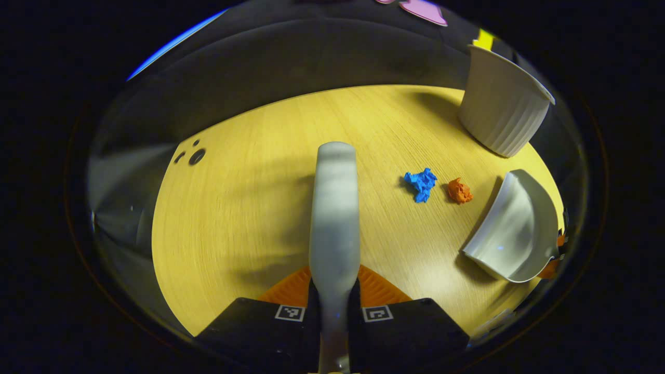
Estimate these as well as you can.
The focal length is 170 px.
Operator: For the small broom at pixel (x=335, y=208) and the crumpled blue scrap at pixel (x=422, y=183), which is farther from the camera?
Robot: the crumpled blue scrap
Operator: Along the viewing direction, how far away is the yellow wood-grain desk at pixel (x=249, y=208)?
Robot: 212 mm
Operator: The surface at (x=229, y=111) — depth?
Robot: 316 mm
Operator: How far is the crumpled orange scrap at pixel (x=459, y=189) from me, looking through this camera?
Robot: 181 mm
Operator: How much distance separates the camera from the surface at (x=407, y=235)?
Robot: 178 mm
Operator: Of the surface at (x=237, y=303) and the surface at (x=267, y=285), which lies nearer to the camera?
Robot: the surface at (x=237, y=303)
